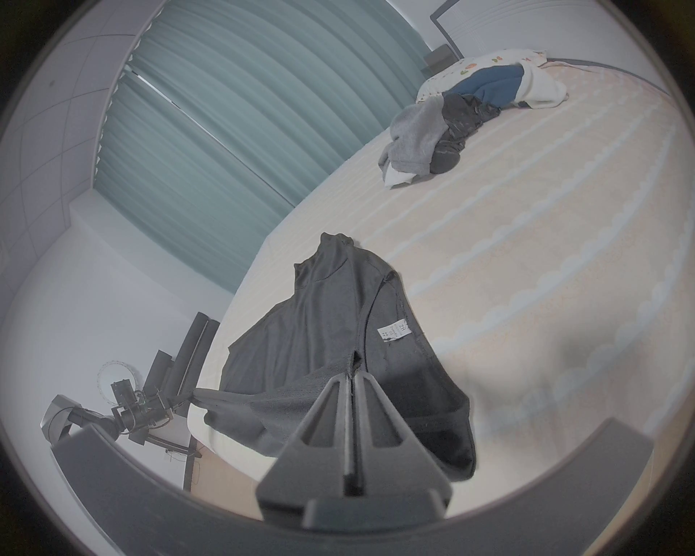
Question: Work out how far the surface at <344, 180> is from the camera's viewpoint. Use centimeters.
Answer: 75 cm

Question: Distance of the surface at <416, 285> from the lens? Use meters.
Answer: 0.22 m

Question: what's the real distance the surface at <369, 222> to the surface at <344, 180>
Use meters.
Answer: 0.48 m

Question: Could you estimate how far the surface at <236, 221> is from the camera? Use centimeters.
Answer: 165 cm

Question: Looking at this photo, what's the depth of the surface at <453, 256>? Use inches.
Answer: 8 in

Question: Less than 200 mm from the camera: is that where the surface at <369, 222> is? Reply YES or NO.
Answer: NO

